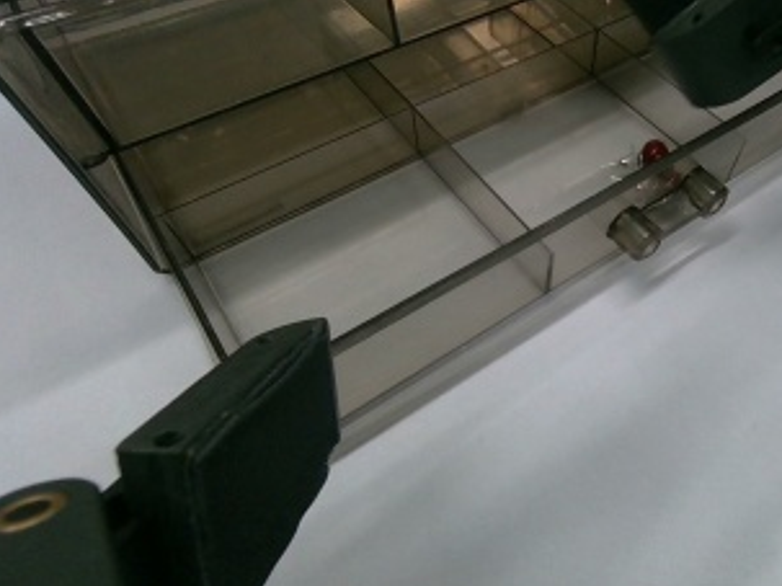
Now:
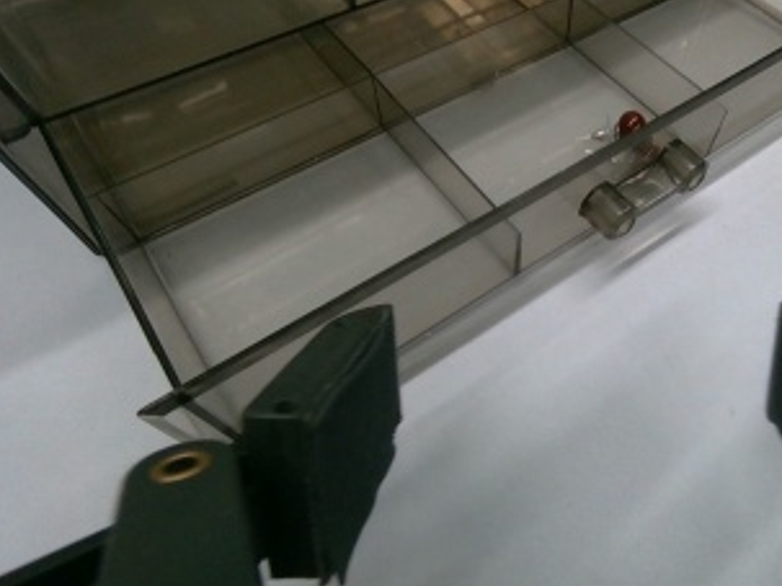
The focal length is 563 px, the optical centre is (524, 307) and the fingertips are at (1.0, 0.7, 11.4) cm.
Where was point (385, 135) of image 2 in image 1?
[422, 161]
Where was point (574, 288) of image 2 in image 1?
[604, 304]
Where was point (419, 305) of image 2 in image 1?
[454, 322]
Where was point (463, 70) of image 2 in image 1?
[493, 102]
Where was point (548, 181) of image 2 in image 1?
[578, 206]
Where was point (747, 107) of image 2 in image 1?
[764, 136]
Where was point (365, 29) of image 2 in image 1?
[404, 64]
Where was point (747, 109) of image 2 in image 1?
[764, 138]
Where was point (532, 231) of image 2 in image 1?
[563, 251]
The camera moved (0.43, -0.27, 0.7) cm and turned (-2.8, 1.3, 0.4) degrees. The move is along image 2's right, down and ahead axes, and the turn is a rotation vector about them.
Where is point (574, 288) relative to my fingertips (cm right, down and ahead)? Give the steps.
Same point in image 1: (604, 304)
Lens distortion: small, but there's too little parallax to triangulate reliably
Depth by eye ≈ 14.3 cm
Right of the camera = (x − centre x) × depth ÷ focal length = (574 − 524) × 14.3 ÷ 563 = 1.3 cm
Down from the camera = (y − centre y) × depth ÷ focal length = (288 − 307) × 14.3 ÷ 563 = -0.5 cm
From the fingertips = (right, down, depth) − fingertips = (1.3, -0.5, 14.3) − (1.0, 0.7, 11.4) = (0.3, -1.2, 2.9) cm
Is that point where the fingertips would close? no
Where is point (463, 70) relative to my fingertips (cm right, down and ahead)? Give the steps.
Same point in image 1: (493, 102)
Lens distortion: small
With the camera's turn undone = (493, 102) rotated by (2.8, -1.3, -0.4) degrees = (478, 70)
Parallax in x = 478 − 463 = 15 px
Pixels from centre = 478 − 524 = -46 px
Depth = (focal length × move right − pixels from centre × move ahead) ÷ parallax = (563 × 0.43 − (-46) × 0.7) ÷ 15 = (242.09 − (-32.2)) ÷ 15 = 274.29 ÷ 15 = 18.3 cm
Right of the camera = (x − centre x) × depth ÷ focal length = (463 − 524) × 18.3 ÷ 563 = -2.0 cm
Down from the camera = (y − centre y) × depth ÷ focal length = (70 − 307) × 18.3 ÷ 563 = -7.7 cm
From the fingertips = (right, down, depth) − fingertips = (-2.0, -7.7, 18.3) − (1.0, 0.7, 11.4) = (-3.0, -8.4, 6.9) cm
Is that point where the fingertips would close? no
